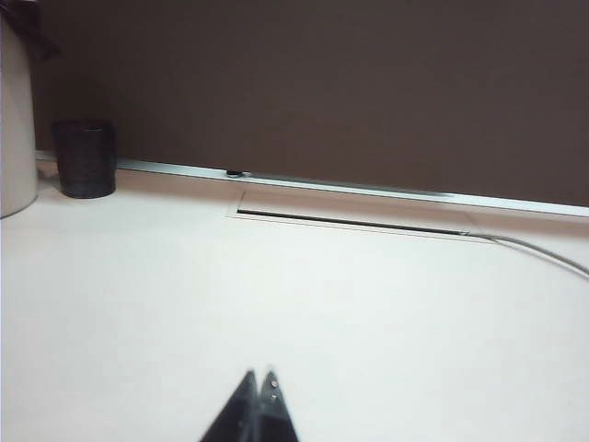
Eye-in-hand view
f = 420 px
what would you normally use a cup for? a cup is normally used for holding drinks.
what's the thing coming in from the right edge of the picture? it looks like a thin grey cable or cord.
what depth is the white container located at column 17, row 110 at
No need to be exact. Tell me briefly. Around 50 cm.
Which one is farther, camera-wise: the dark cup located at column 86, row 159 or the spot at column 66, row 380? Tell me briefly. the dark cup located at column 86, row 159
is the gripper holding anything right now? no, nothing
